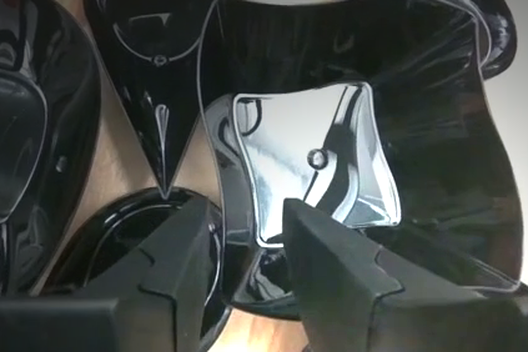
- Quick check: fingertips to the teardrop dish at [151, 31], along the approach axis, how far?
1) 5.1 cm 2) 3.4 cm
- 1
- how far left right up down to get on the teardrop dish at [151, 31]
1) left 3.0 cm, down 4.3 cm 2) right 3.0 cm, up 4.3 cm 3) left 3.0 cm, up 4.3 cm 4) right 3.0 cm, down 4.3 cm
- 3
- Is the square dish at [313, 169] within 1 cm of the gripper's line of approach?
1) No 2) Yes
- 1
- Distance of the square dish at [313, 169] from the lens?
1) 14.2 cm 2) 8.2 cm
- 1
